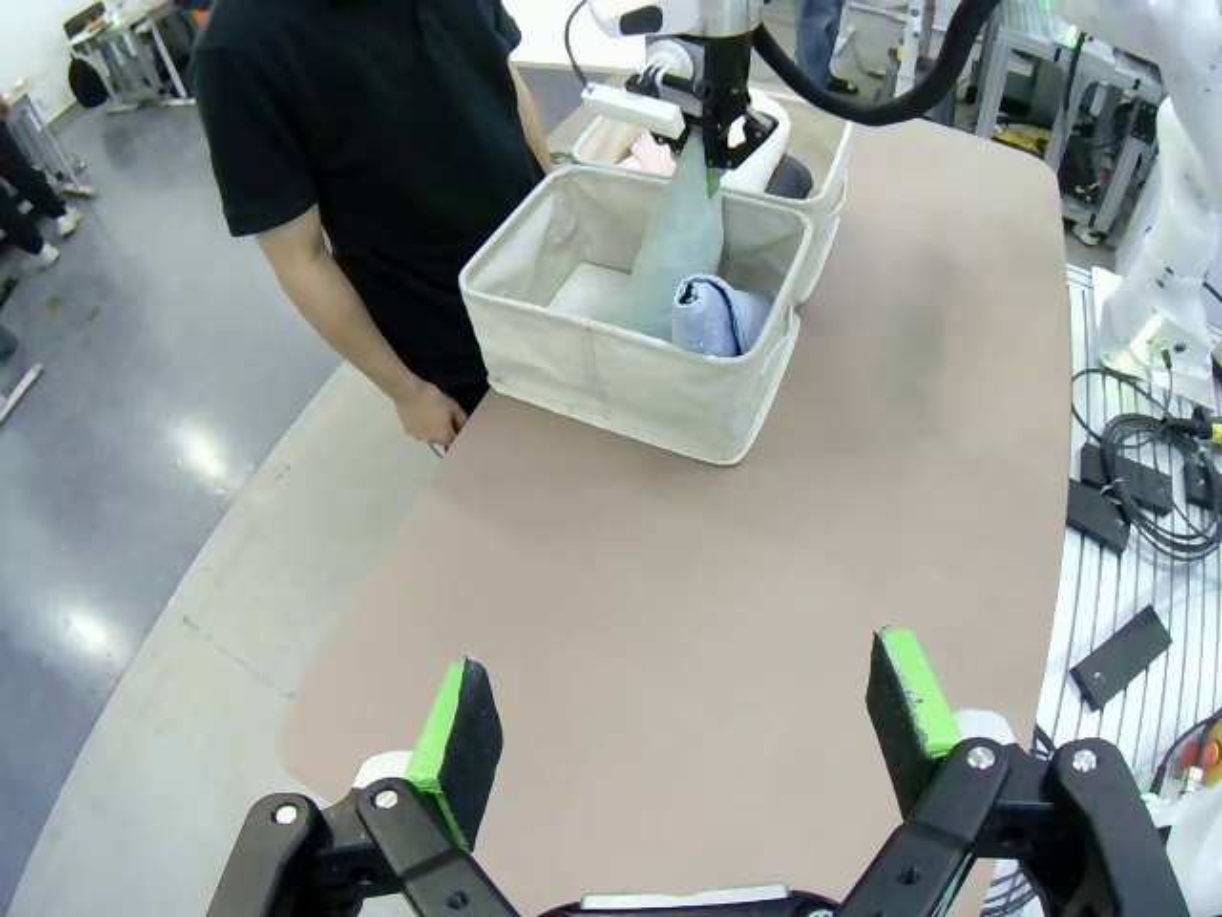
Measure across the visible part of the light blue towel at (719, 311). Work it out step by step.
True size: about 5.5 cm
Opposite edges: (703, 353), (729, 288)
Size in pixels = sqrt((729 - 703)^2 + (353 - 288)^2) = 70 px
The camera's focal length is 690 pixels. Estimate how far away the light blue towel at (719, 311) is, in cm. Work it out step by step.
Distance from the camera = focal length * true size / size in pixels = 690 * 5.5 / 70 = 54.2 cm
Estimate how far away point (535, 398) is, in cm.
67.7
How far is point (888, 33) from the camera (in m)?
3.373
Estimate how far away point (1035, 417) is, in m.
0.635
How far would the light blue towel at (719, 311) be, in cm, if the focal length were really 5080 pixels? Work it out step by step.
Distance from the camera = focal length * true size / size in pixels = 5080 * 5.5 / 70 = 399.1 cm
